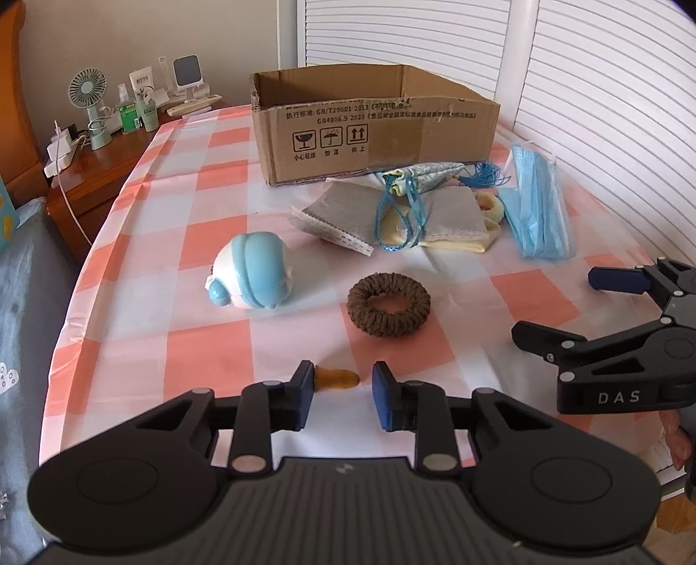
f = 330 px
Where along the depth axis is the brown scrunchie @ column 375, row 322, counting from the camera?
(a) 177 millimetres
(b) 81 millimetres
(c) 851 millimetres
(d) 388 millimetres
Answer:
a
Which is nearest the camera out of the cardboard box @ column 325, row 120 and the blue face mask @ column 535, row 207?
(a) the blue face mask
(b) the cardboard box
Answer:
a
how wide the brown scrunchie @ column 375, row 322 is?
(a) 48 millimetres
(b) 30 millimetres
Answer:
a
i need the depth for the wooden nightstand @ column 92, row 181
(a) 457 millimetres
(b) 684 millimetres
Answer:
a
